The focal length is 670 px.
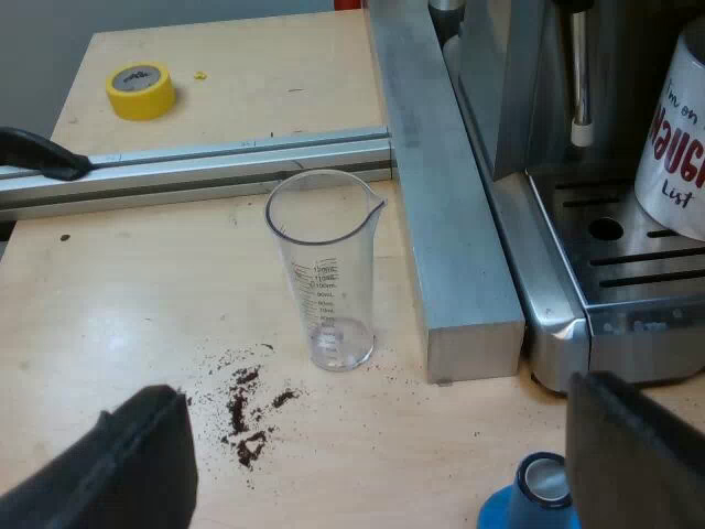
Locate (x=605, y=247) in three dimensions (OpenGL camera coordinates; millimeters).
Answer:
(134, 19, -370)

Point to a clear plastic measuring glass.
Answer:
[322,270]

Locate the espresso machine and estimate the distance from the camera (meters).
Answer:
(551, 320), 0.342 meters

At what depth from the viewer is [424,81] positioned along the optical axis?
50.2 cm

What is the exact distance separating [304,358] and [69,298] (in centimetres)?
17.2

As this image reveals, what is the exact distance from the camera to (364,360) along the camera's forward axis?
1.313 feet

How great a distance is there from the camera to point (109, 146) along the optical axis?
1.836ft

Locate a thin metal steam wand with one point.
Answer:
(579,77)

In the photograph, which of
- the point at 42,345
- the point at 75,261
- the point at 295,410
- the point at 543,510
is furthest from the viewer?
the point at 75,261

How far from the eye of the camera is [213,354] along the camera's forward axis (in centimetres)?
41.3

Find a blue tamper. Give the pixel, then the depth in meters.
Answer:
[534, 498], 0.269 meters

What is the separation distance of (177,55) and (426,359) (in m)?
0.437

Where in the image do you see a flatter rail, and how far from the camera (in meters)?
[198, 165], 0.492 meters

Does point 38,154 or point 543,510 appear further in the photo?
point 38,154

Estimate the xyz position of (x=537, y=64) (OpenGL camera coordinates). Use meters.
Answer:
(0.095, 0.118, -0.365)

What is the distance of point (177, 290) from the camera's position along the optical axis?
45.1 cm

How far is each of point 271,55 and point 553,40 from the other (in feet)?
1.147

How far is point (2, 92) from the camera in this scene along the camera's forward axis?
0.885 metres

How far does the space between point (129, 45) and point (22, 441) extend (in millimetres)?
433

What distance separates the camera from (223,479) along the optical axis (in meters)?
0.357

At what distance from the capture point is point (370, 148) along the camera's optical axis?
0.484 m

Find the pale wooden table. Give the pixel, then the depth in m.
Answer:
[131,309], 0.443 m

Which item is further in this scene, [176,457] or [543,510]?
[543,510]
